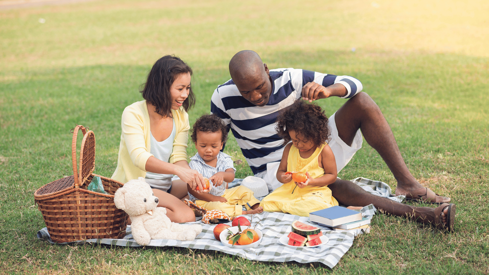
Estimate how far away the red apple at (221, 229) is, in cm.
306.4
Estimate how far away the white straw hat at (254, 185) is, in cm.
393.8
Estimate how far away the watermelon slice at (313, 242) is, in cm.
283.6
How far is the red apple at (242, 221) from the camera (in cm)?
322.1
